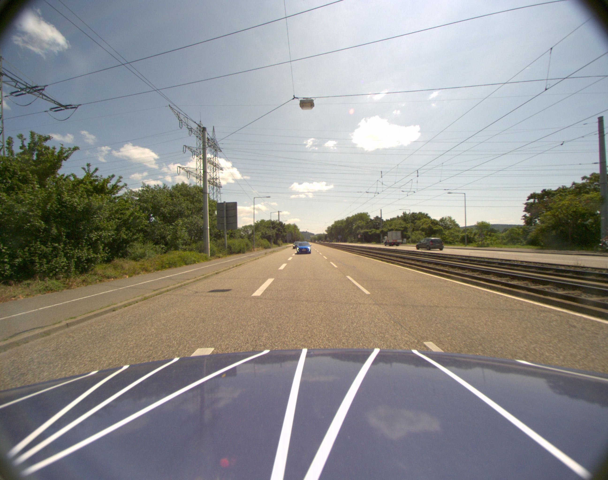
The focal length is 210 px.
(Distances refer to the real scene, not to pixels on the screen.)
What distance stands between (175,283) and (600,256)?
28011mm

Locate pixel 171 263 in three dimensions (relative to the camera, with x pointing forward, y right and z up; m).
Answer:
(12.46, -7.80, -1.25)

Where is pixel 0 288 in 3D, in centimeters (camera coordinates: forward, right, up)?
(624, -892, -135)

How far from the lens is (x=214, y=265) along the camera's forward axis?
15208 mm

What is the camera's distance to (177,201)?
26.5m

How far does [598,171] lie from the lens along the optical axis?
1843 centimetres

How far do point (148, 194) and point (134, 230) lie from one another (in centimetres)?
1139

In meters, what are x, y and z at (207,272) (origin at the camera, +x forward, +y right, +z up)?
(11.86, -5.46, -1.68)

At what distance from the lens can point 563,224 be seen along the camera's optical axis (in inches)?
827

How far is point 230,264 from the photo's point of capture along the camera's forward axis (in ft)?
52.2

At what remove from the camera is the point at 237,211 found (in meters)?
23.3

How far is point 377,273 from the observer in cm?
996

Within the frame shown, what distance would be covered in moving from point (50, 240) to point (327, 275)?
9976 millimetres

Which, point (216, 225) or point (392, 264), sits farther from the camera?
point (216, 225)

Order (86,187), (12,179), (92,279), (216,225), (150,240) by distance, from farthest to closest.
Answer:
(216,225) → (150,240) → (86,187) → (12,179) → (92,279)

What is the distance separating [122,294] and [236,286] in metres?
3.53

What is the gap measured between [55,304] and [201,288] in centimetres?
372

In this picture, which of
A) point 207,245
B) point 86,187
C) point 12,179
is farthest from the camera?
point 207,245

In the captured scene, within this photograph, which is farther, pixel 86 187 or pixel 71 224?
pixel 86 187

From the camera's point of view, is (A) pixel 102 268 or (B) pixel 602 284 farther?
(A) pixel 102 268

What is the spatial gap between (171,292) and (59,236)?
13.4 ft

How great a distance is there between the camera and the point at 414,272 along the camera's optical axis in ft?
31.7

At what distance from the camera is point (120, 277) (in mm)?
9288
